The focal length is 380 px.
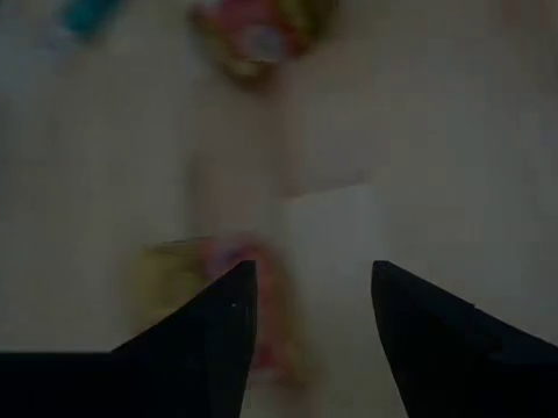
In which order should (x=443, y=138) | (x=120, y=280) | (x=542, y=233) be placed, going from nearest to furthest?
(x=542, y=233)
(x=443, y=138)
(x=120, y=280)

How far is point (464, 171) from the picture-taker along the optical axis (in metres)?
0.161

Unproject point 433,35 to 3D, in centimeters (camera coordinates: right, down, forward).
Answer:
(7.6, -8.5, 18.3)

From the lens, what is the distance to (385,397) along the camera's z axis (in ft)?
0.477

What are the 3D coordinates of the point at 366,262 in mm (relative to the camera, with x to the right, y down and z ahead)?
(38, 23, 161)

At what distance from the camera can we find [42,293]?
20.0 centimetres

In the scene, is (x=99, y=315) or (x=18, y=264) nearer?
(x=99, y=315)

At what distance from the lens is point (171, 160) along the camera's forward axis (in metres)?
0.202

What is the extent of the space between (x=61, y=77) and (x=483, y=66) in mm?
244

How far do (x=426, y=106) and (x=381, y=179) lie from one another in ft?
0.134

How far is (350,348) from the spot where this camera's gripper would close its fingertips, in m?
0.062

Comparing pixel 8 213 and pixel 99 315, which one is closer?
pixel 99 315

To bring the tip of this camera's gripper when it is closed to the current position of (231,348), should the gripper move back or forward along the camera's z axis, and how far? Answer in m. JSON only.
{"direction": "back", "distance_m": 0.035}

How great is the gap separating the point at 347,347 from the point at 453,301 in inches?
3.40

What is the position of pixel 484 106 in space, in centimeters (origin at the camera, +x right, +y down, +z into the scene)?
(9.2, -4.6, 16.7)

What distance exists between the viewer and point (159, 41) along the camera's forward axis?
0.228m

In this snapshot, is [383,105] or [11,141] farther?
[11,141]

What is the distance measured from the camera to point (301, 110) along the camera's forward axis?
190mm

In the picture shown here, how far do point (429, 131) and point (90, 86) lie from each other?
0.199 metres

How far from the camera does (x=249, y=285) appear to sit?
88 millimetres

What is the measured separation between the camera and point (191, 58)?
218 millimetres

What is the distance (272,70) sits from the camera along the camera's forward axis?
0.660 ft

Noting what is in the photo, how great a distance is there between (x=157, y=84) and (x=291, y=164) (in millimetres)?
98

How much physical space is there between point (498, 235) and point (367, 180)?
0.189 feet

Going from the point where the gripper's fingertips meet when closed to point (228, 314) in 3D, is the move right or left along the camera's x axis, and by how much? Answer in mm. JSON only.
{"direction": "left", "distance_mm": 21}

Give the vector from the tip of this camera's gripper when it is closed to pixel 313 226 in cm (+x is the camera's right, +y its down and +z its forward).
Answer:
(0.4, -1.1, 6.3)

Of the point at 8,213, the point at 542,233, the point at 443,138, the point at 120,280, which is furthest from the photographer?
the point at 8,213
